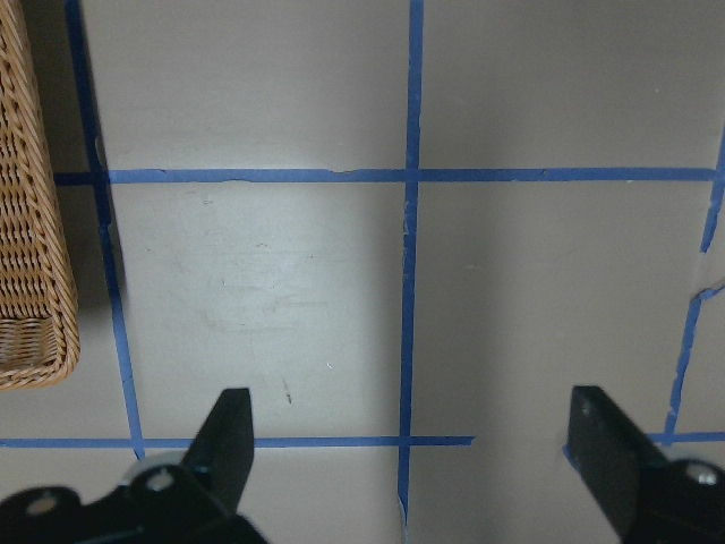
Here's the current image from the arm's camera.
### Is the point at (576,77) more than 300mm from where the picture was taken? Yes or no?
Yes.

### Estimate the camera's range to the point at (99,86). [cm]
Its depth is about 37.6cm.

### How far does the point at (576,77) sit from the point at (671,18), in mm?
Roughly 74mm.

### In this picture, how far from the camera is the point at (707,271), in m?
About 0.428m from the camera.

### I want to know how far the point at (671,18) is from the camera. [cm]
About 36.9cm.

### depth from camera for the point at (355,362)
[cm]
It's roughly 44.9cm from the lens.

